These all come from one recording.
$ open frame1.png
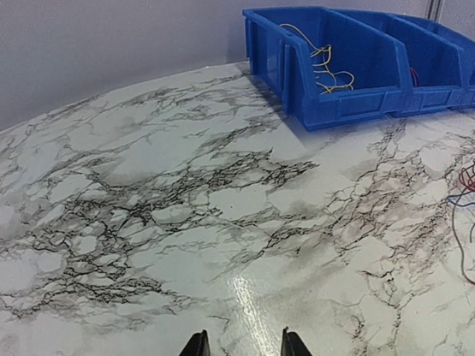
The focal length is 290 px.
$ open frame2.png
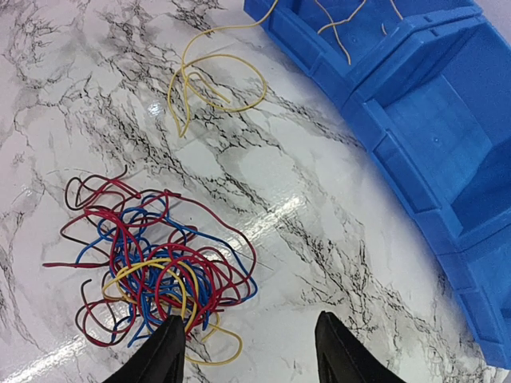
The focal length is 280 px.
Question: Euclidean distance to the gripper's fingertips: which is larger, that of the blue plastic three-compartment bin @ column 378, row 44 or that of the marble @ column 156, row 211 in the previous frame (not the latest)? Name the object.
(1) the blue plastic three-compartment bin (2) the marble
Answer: 1

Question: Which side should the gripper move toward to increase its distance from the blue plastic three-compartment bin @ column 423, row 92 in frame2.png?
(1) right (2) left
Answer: 2

